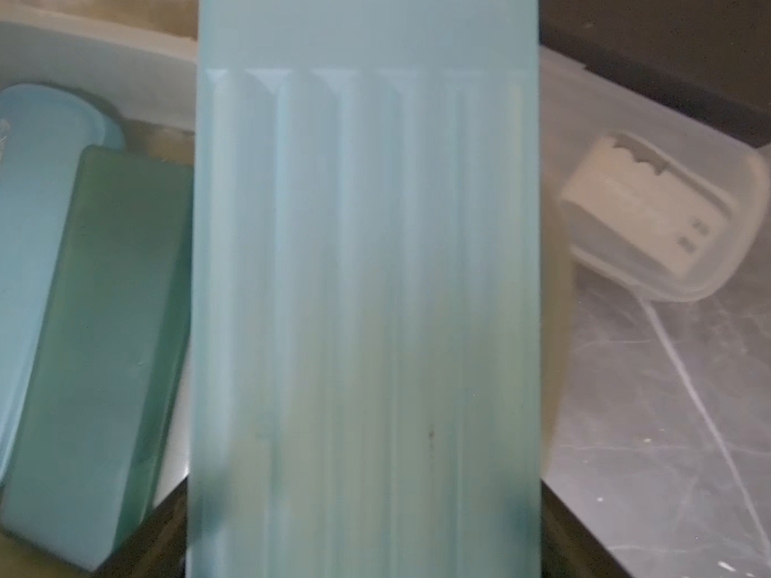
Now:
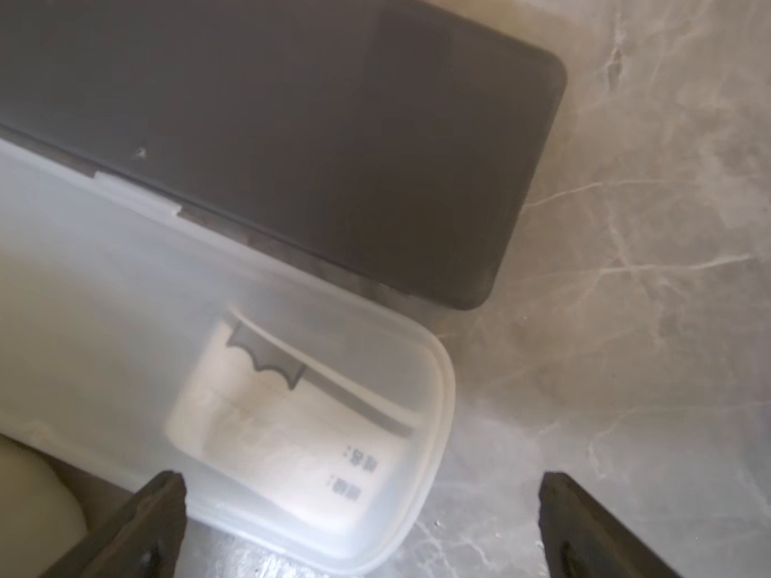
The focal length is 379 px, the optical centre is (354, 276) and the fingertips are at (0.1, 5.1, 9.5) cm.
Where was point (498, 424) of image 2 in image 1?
out of view
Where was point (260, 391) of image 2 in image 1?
[636, 175]
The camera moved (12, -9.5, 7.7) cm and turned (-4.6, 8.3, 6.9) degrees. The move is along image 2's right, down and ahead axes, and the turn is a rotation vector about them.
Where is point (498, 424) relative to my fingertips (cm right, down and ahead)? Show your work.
Match in image 1: out of view, so can't triangulate
Depth by eye ≈ 12.4 cm
Right of the camera ≈ 4.7 cm
Down from the camera ≈ 4.5 cm
From the fingertips = (right, down, depth) − fingertips = (4.7, 4.5, 12.4) − (0.1, 5.1, 9.5) = (4.6, -0.6, 2.9) cm
Would the fingertips close on that exact spot? no
